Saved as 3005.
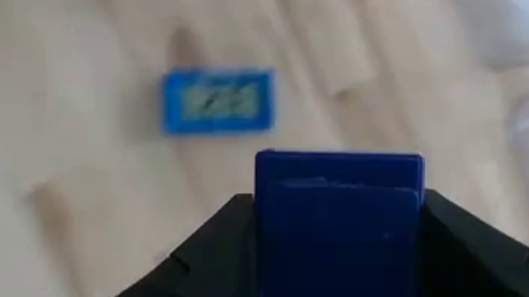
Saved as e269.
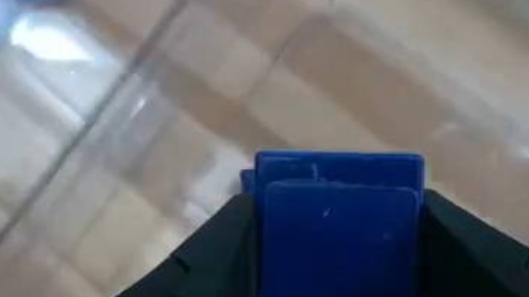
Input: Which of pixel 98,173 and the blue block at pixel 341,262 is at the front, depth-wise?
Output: The blue block at pixel 341,262.
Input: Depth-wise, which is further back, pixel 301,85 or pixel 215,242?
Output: Pixel 301,85.
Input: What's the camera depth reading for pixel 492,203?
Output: 20.7 cm.
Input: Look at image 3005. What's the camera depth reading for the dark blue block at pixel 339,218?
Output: 9.0 cm.
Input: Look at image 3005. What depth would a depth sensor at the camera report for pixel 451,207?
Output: 9.3 cm.
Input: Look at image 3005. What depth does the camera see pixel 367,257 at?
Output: 9.1 cm.
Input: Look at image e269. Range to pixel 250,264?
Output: 8.4 cm.
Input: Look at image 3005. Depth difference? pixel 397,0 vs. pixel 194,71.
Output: 4.3 cm.
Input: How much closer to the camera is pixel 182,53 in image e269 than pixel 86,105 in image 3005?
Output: 4.8 cm.
